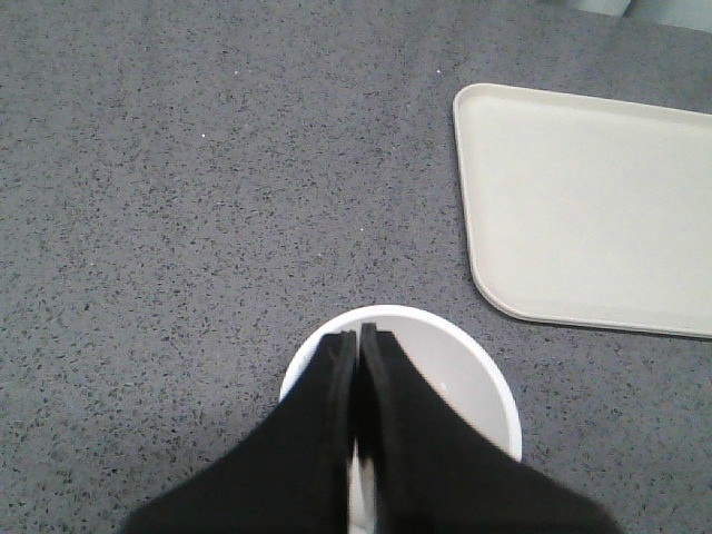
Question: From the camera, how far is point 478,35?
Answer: 51.9 cm or so.

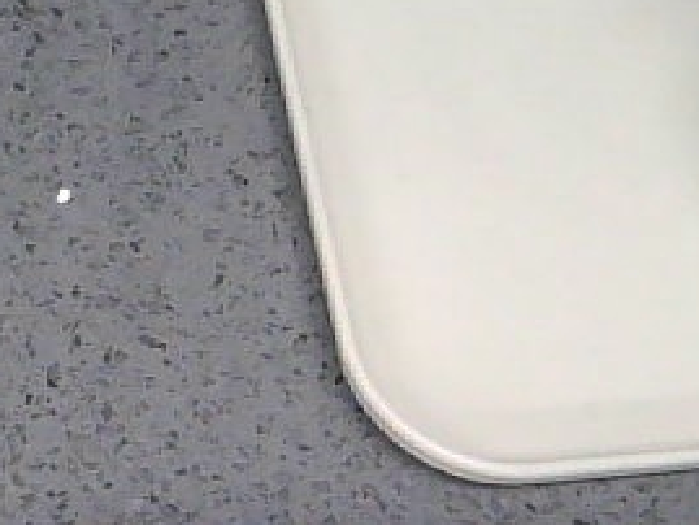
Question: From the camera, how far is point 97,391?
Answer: 26.7 cm or so.

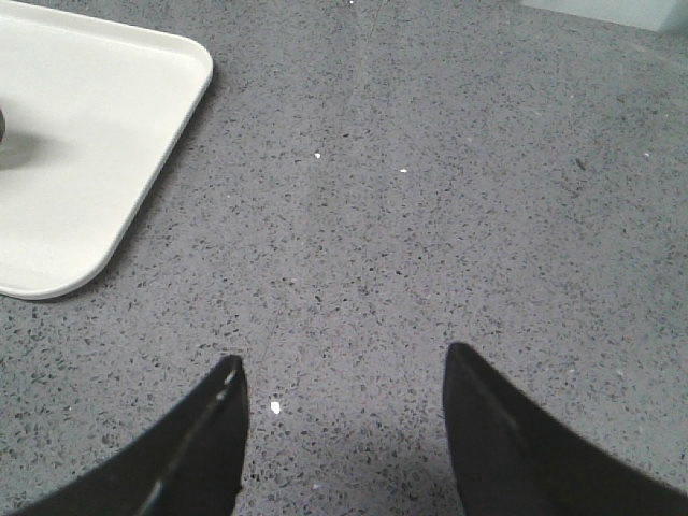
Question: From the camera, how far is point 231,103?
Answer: 36.4 cm or so.

